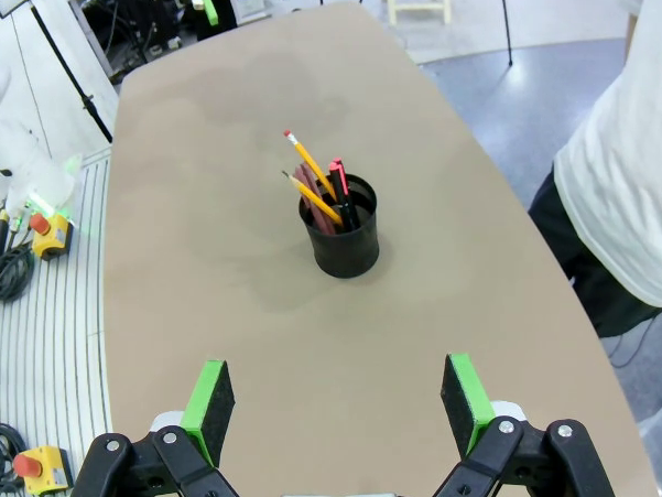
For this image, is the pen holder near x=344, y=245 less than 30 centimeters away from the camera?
No
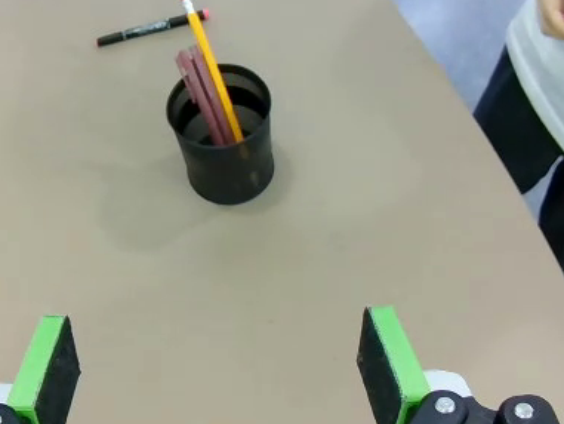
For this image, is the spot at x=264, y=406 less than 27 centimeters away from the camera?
No
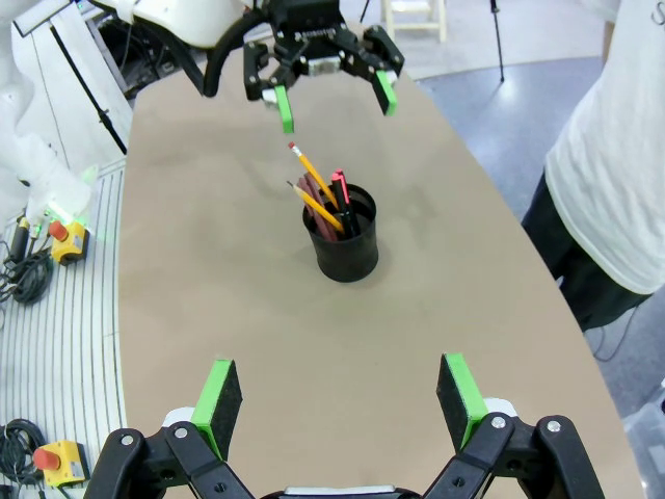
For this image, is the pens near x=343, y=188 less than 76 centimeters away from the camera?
Yes
